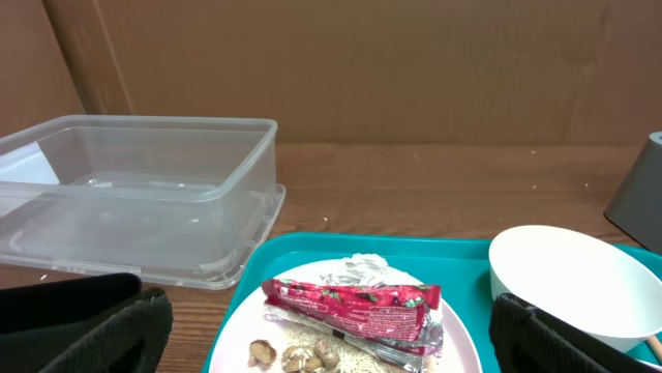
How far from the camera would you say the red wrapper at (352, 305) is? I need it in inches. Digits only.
9.5
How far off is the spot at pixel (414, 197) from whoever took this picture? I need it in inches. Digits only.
17.8
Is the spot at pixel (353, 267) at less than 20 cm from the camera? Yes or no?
No
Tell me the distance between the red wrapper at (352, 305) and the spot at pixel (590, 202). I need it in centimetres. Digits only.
37.9
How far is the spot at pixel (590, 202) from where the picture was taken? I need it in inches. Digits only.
17.1
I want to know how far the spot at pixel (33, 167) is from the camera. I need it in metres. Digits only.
0.423
